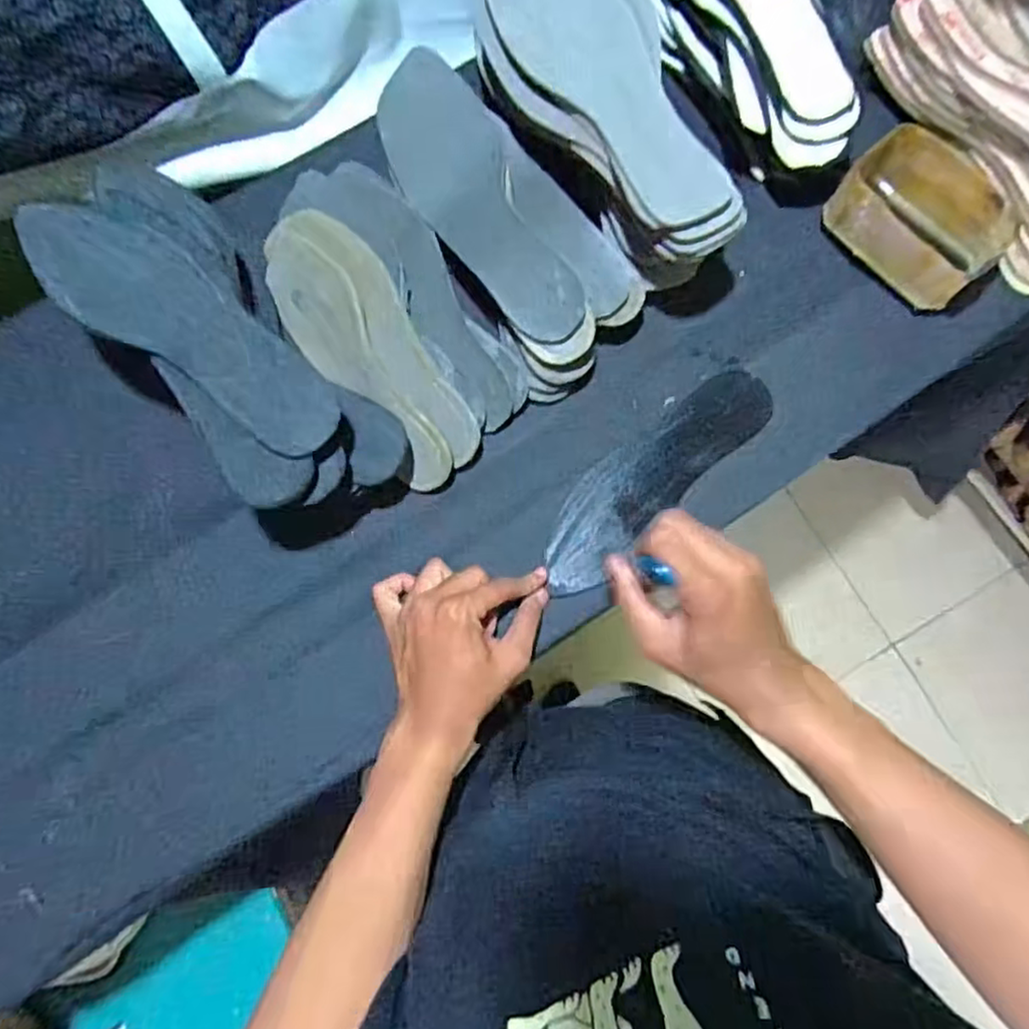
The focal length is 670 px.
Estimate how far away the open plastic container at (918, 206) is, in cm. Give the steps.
Opposite edges: (863, 154), (984, 275)
Actual size ≈ 13.5 cm
Apparent size = √((984 - 863)² + (275 - 154)²) = 171 px
Depth = focal length · actual size / apparent size = 670 · 13.5 / 171 = 52.9 cm
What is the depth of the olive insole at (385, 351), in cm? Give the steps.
Opposite edges: (285, 215), (445, 481)
Actual size ≈ 24.2 cm
Apparent size = √((445 - 285)² + (481 - 215)²) = 310 px
Depth = focal length · actual size / apparent size = 670 · 24.2 / 310 = 52.3 cm
